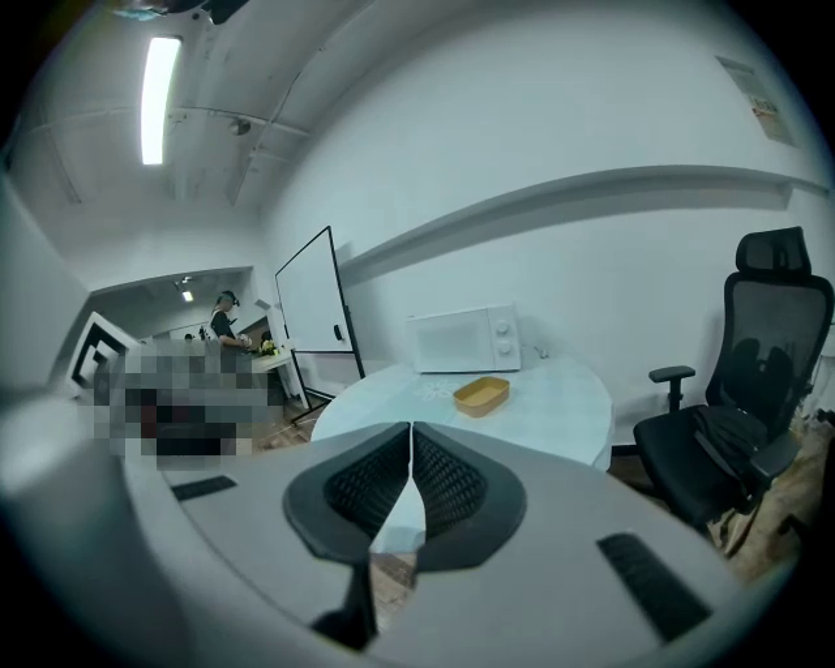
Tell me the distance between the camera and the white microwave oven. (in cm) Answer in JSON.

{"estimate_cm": 70.3}

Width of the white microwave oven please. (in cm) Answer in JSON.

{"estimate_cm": 23.9}

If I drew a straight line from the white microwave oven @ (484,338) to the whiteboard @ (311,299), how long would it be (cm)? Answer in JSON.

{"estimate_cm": 137.5}

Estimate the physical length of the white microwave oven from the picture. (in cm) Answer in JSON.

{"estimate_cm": 43.9}

